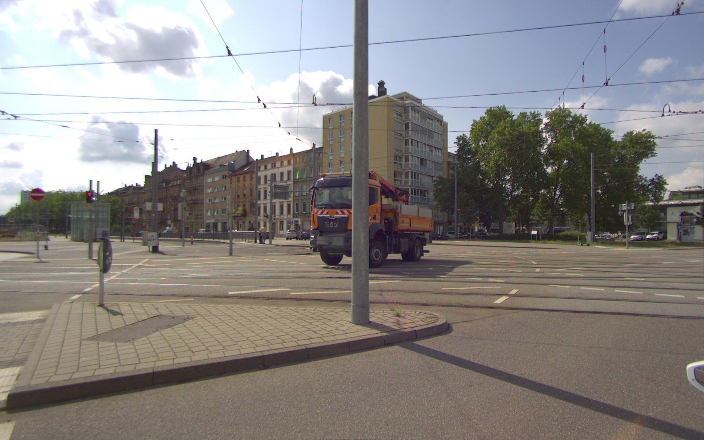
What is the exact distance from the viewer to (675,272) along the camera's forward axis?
38.5ft

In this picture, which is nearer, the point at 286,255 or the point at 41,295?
the point at 41,295

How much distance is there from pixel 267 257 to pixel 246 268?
4.76 metres

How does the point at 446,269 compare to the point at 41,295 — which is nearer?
the point at 41,295

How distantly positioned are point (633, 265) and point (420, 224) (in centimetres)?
860

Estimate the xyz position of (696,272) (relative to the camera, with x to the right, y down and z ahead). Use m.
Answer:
(11.37, 1.58, 12.00)

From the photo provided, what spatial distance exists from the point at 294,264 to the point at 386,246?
367 cm

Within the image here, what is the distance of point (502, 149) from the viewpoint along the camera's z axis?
4995 centimetres

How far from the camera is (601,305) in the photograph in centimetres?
650

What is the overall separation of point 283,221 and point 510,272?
226ft

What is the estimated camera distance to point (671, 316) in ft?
19.0

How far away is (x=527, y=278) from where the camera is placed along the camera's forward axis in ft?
33.5

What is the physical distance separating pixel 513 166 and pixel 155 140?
44.4 metres

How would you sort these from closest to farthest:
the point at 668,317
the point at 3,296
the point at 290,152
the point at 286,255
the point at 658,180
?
1. the point at 668,317
2. the point at 3,296
3. the point at 286,255
4. the point at 658,180
5. the point at 290,152

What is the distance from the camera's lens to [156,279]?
32.1 feet

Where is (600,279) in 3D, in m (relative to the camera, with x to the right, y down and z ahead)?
(6.89, 1.52, 10.13)

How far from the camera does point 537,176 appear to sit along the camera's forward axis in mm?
51754

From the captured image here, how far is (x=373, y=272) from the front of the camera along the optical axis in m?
11.3

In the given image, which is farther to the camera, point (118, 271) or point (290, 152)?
point (290, 152)

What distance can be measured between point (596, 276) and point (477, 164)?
53.5 meters

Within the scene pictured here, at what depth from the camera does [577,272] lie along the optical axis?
1166 centimetres

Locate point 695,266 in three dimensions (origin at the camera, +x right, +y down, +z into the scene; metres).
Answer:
(12.94, 1.60, 13.70)

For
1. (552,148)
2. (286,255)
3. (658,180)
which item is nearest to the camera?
(286,255)
